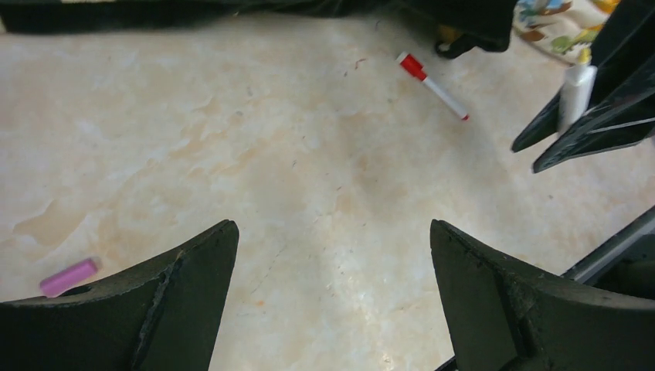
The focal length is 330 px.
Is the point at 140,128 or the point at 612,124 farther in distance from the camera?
the point at 140,128

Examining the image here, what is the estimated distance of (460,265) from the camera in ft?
0.37

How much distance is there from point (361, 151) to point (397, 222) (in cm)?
8.1

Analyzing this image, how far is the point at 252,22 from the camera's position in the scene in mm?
340

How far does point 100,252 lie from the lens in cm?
24.4

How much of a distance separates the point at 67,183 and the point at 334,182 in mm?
215

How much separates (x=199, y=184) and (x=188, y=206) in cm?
2.1

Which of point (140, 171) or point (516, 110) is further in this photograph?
point (516, 110)

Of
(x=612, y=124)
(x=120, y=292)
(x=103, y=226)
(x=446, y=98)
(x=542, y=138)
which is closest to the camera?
(x=120, y=292)

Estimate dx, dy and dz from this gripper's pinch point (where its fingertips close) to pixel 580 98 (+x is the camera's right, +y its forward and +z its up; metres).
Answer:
(0.136, 0.033, 0.067)

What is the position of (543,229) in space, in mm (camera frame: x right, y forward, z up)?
(256, 403, -54)

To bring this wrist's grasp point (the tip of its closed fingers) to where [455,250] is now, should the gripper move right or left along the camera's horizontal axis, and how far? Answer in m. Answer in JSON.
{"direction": "right", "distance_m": 0.043}

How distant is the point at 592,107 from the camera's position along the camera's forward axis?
207mm

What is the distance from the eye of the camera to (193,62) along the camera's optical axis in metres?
0.31

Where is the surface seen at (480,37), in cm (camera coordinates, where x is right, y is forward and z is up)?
(15.2, 34.3, 15.3)

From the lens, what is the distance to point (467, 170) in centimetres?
38.6

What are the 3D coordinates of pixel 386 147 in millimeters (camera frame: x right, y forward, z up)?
(57, 356, 41)

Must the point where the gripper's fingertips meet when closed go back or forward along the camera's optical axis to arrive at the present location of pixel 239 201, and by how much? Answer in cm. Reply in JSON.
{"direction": "forward", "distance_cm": 14.0}

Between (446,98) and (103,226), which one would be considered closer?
(103,226)

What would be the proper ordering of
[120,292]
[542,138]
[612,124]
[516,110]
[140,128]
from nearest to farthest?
[120,292] < [612,124] < [542,138] < [140,128] < [516,110]

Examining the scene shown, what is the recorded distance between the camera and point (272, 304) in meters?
0.28

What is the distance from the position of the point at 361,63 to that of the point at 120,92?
239 mm

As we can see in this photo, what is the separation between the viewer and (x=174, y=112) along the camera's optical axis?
0.29 m

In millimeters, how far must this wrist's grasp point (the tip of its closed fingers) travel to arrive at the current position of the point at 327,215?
164

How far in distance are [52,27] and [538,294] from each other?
370 mm

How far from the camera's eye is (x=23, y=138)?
0.809 ft

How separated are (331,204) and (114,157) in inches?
7.30
